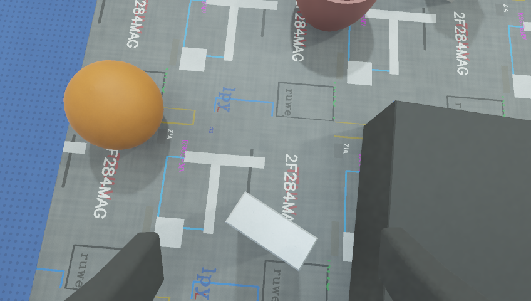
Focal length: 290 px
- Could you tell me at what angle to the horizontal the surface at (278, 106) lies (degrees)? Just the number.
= 0
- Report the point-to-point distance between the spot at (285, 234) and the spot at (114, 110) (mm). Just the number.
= 136
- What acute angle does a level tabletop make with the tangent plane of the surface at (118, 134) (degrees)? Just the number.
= 62
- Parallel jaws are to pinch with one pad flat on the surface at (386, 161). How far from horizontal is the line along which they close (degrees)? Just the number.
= 0
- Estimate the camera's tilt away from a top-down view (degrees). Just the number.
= 12
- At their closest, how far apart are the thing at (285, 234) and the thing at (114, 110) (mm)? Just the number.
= 88
